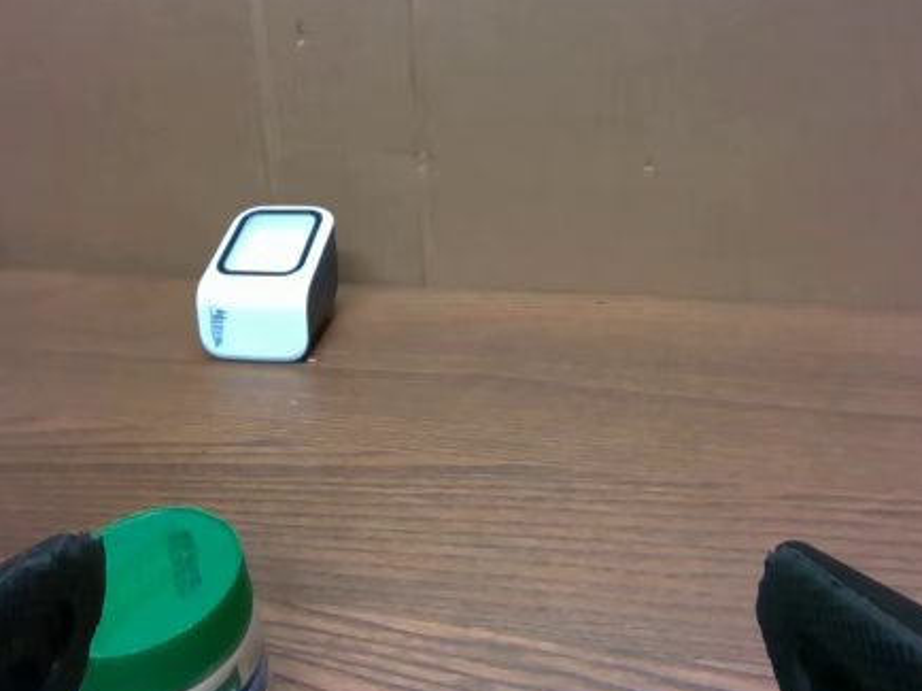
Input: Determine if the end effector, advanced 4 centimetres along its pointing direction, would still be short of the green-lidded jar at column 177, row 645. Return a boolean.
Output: true
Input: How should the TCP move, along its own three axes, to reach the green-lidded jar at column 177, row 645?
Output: left 8.0 centimetres, down 10.9 centimetres and forward 7.9 centimetres
